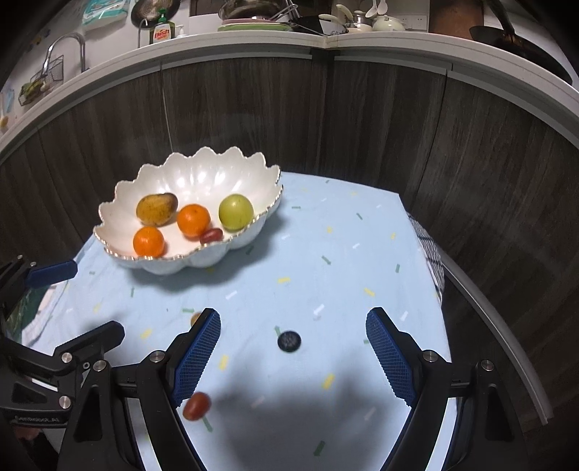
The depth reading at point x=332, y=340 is 7.8 inches.
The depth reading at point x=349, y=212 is 13.8 inches.
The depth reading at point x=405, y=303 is 8.9 inches.
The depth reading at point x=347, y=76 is 16.6 inches.
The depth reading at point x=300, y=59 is 17.1 inches.
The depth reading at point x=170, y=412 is 1.8 inches.
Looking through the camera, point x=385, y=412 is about 5.6 inches away.
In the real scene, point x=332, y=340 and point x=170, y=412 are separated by 6.9 inches, point to point.
